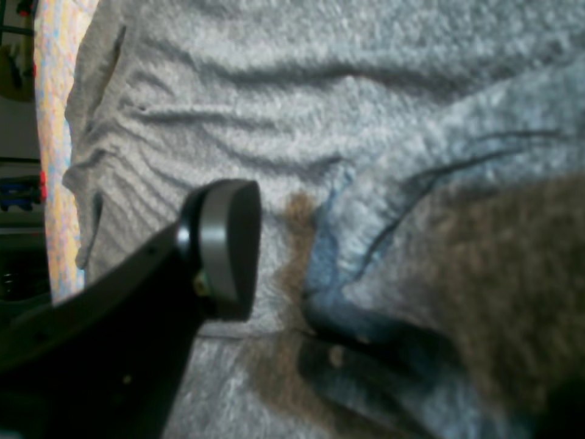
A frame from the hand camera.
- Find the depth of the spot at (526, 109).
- 7.7 centimetres
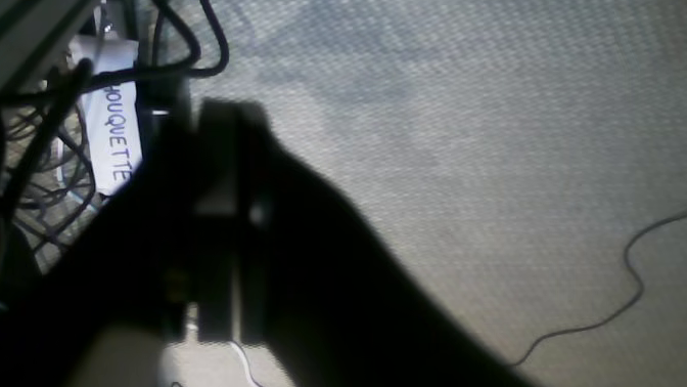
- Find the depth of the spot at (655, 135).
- 73.0 centimetres
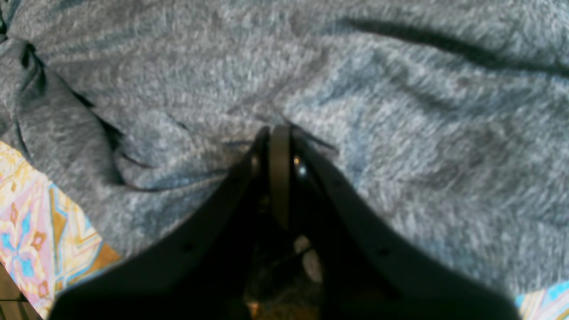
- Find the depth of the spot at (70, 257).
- 15.8 centimetres
